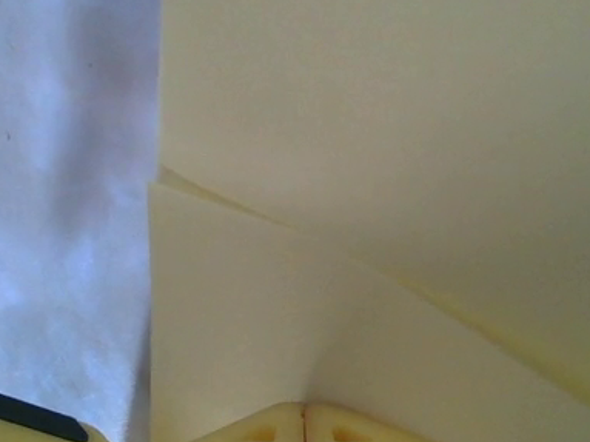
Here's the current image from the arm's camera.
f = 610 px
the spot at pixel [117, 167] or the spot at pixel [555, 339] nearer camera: spot at pixel [555, 339]
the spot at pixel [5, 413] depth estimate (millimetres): 122
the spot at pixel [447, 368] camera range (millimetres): 76
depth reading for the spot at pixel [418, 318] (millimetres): 77
